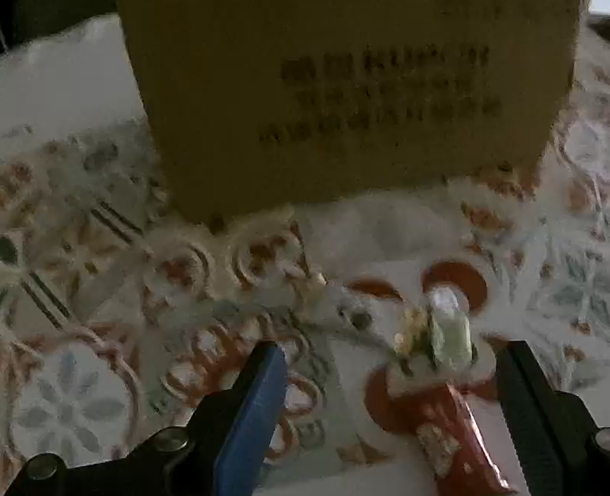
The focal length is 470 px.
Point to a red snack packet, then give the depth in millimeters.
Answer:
[461, 449], 152 millimeters

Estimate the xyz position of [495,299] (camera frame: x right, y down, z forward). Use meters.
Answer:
(0.092, 0.026, 0.213)

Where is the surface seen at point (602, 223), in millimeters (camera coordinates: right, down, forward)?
(175, -14, 236)

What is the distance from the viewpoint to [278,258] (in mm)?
245

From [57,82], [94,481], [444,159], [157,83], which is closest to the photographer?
[94,481]

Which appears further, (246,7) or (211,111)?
(211,111)

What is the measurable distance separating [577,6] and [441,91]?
8.6 cm

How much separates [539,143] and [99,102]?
364mm

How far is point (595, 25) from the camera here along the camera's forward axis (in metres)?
0.50

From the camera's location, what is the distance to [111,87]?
397 mm

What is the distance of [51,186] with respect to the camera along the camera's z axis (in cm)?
31.0

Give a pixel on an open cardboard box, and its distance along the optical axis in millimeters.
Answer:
(351, 51), 193 millimeters

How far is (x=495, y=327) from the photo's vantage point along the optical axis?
0.20m

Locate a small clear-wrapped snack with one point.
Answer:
(452, 337)

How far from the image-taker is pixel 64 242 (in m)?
0.27

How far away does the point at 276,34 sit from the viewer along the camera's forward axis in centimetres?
18.2

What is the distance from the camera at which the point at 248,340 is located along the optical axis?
21.5 centimetres

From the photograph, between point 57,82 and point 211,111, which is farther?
point 57,82

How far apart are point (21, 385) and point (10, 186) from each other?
183 mm

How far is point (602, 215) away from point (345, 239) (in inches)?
6.21
